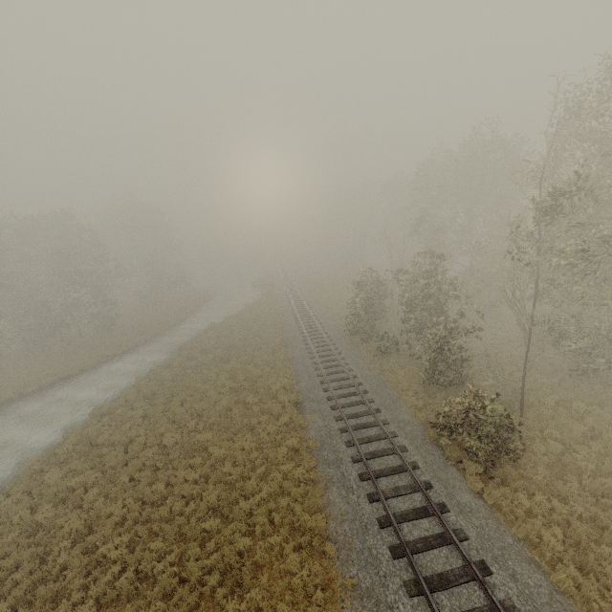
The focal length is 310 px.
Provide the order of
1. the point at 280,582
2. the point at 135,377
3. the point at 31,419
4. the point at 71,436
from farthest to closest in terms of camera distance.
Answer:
the point at 135,377
the point at 31,419
the point at 71,436
the point at 280,582

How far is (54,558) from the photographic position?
11094 mm

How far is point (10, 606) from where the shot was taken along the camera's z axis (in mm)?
9531

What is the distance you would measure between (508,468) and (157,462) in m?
15.4

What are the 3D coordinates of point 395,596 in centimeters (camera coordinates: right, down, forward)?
(244, 793, 836)

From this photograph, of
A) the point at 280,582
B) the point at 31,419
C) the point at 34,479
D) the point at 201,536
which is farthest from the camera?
the point at 31,419

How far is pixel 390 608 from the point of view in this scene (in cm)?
819

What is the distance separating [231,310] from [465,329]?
33.6 m

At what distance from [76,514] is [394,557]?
12281mm

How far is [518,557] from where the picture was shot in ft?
29.7

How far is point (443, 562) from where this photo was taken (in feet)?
29.5

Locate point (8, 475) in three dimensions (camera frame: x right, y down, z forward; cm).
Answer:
(-1541, 878, 1583)

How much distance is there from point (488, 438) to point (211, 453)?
12.7m

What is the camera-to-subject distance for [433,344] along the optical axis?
1598cm

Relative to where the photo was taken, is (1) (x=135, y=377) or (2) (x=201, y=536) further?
(1) (x=135, y=377)

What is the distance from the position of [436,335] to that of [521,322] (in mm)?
4135

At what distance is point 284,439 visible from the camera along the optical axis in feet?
51.0

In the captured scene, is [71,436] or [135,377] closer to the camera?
[71,436]

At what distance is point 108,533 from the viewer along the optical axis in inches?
447

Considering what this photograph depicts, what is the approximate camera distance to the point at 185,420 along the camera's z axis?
58.6 ft

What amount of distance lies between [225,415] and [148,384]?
7.81 metres

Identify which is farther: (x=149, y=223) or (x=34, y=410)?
(x=149, y=223)
